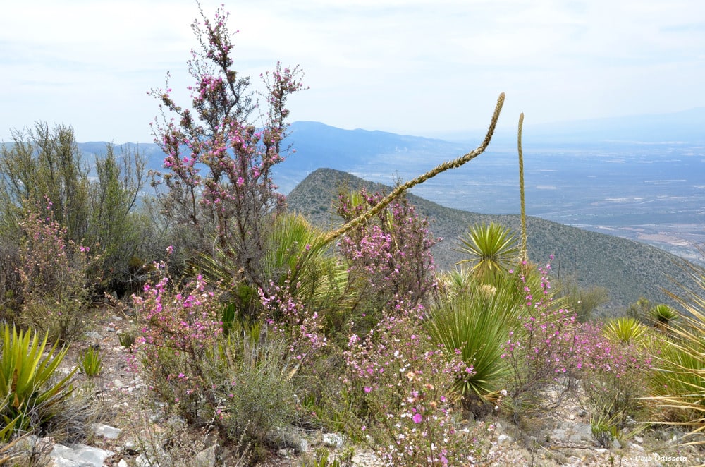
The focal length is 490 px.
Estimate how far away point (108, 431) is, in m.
3.705
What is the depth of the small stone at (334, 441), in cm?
398.6
